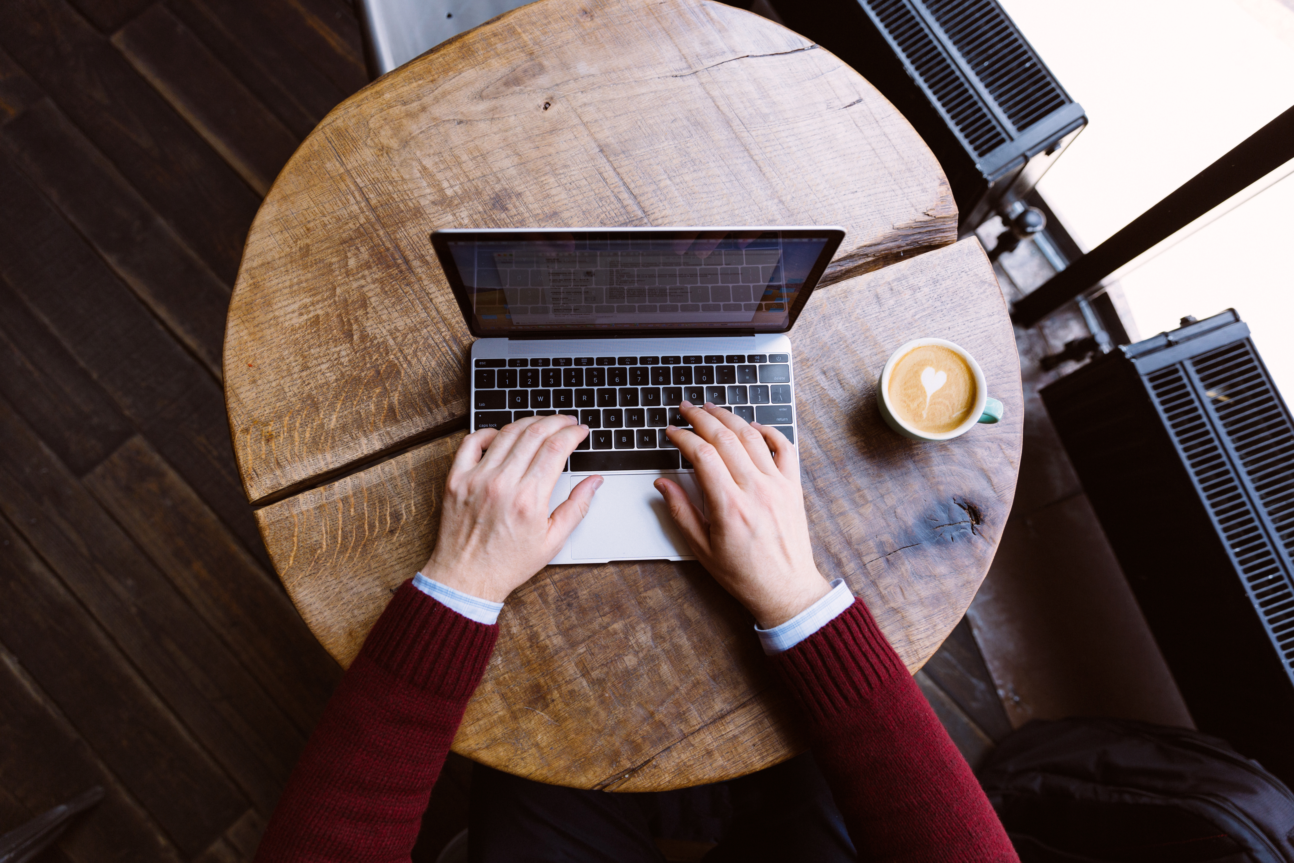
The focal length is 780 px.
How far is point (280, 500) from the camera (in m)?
0.652
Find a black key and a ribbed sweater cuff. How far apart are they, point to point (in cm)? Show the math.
Black key: pixel (625, 461), depth ~ 64.2 cm
Ribbed sweater cuff: pixel (840, 664), depth ~ 59.9 cm
Offset in the image plane ~ 22.6 cm
Depth offset = 64.2 - 59.9 = 4.3 cm
Straight-line distance = sqrt(offset in the image plane**2 + depth offset**2) = sqrt(22.6**2 + 4.3**2) = 23.0 cm
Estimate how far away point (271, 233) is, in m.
0.686
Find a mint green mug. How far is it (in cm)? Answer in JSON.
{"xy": [973, 415], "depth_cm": 62.8}
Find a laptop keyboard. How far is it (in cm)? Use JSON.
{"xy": [633, 400], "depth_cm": 65.0}
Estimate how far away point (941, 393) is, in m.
0.639
